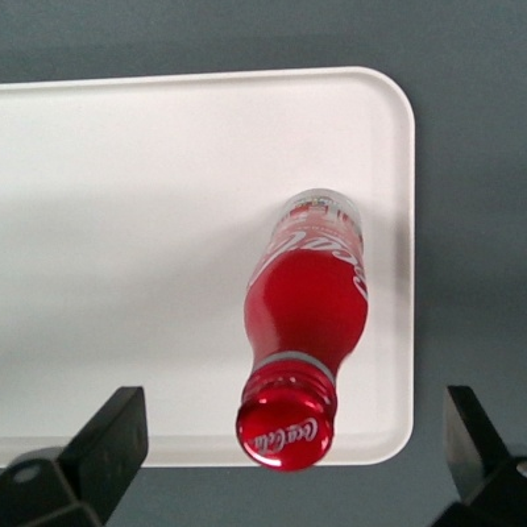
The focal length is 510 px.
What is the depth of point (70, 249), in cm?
32.3
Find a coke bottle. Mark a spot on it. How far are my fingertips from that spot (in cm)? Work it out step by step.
Where the fingertips would meet: at (290, 396), depth ≈ 15.5 cm
Coke bottle: at (305, 302), depth ≈ 18.4 cm
Forward = object depth - fingertip depth = 18.4 - 15.5 = 2.9 cm
Right of the fingertips ≈ 0.3 cm
Down from the fingertips ≈ -2.4 cm
Total distance = √(forward² + right² + down²) = √(2.9² + 0.3² + (-2.4)²) = 3.8 cm
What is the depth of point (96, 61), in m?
0.291
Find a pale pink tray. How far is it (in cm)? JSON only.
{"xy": [92, 236], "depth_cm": 32.0}
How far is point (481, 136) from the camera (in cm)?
29.9
